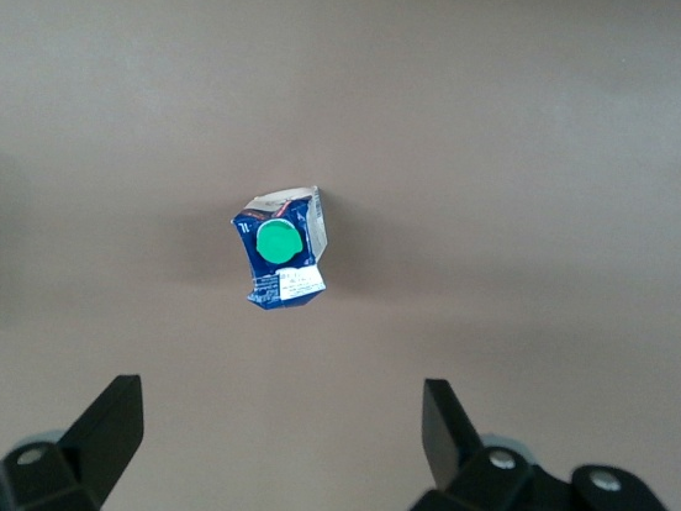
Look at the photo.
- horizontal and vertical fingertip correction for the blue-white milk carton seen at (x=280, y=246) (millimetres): 17 to the left, 13 up
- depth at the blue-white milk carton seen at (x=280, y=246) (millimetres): 368
